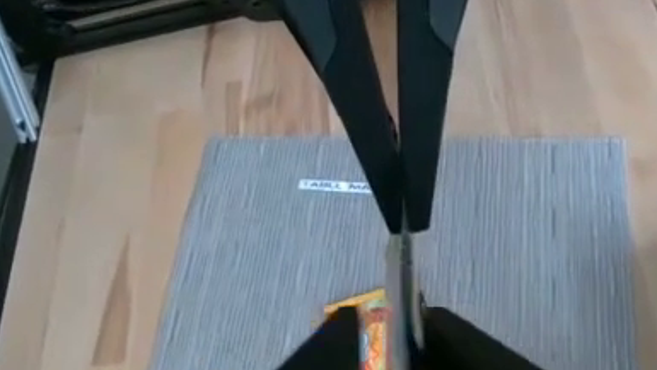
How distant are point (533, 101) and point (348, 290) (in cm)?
21.9

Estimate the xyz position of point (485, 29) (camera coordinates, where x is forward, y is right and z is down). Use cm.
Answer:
(50.8, 14.2, -14.0)

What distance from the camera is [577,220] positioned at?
405mm

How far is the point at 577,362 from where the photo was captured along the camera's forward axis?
14.13 inches

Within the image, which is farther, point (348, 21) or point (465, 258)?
point (465, 258)

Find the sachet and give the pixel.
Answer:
(401, 353)

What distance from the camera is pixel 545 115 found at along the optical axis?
453mm

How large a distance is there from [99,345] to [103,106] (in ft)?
0.831

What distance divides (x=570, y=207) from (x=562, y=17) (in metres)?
0.184

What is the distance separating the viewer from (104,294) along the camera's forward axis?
1.576ft

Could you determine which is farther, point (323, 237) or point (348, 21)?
point (323, 237)

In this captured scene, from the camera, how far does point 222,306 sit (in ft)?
1.465

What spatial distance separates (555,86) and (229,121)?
0.960 feet

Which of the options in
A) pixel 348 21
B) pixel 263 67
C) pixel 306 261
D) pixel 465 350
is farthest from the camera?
pixel 263 67

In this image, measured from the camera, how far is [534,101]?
46.1 centimetres

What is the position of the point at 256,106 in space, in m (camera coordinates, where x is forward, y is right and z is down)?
(0.535, -0.067, -0.073)

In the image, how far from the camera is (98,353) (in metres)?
0.455

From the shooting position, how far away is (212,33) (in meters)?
0.595
